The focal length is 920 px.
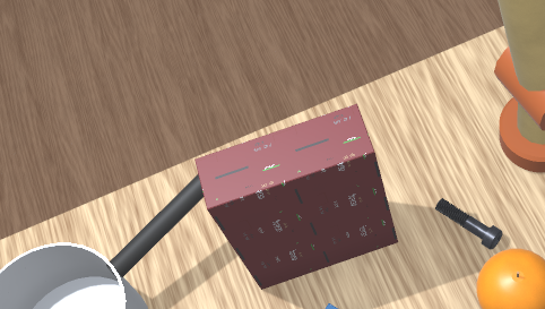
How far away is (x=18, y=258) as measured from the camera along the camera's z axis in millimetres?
1026

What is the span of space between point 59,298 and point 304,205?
358 mm

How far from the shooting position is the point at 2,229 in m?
2.125

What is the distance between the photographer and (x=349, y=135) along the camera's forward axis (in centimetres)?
86.2

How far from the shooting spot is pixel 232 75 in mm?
2187

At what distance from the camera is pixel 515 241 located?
1009mm

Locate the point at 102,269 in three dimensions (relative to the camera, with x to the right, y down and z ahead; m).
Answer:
(-0.192, 0.130, 1.070)

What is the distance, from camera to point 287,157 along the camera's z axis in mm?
865

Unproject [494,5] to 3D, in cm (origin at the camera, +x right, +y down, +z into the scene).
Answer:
(51.8, -34.9, 212.0)

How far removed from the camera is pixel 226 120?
213.1 centimetres

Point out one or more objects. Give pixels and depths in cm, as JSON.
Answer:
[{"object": "bolt", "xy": [470, 224], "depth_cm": 100.9}, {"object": "box", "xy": [300, 197], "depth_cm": 88.6}]

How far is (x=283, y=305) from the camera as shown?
3.398ft
